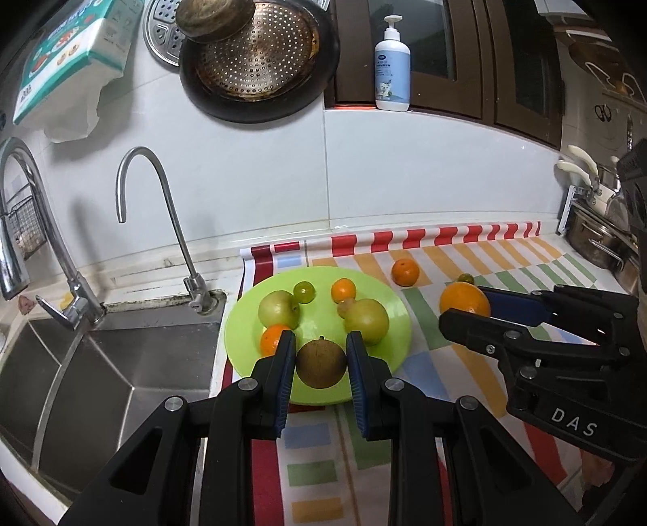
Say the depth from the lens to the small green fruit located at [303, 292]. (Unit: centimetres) 32.3 centimetres
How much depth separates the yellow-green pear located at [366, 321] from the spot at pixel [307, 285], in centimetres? 7.8 centimetres
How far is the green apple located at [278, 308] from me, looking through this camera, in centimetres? 26.7 centimetres
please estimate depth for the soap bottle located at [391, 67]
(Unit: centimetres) 27.8 centimetres
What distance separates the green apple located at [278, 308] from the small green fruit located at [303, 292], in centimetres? 6.2 centimetres
